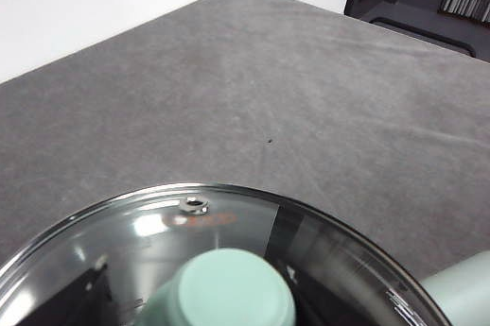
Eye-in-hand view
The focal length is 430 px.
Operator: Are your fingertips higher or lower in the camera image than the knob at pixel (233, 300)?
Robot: higher
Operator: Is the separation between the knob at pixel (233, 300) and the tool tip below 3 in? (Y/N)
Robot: Y
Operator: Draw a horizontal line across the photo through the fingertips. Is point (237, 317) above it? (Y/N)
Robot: N
